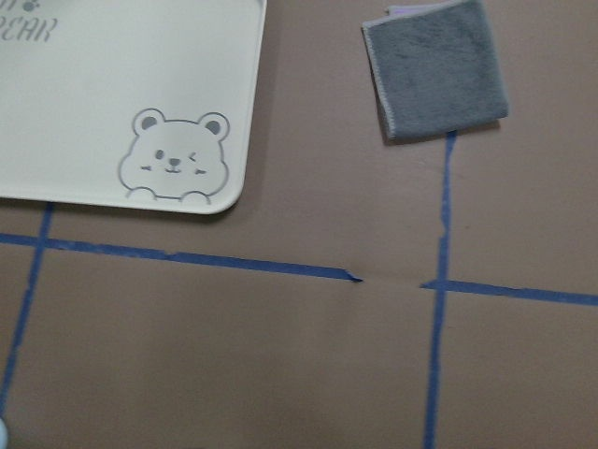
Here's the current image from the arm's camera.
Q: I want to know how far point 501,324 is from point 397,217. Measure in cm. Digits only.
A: 13.5
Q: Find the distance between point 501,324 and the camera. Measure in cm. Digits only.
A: 39.6
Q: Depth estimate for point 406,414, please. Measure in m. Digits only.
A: 0.385
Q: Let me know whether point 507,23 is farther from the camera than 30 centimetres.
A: Yes.
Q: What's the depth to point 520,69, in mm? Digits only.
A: 443
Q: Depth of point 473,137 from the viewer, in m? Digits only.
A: 0.432
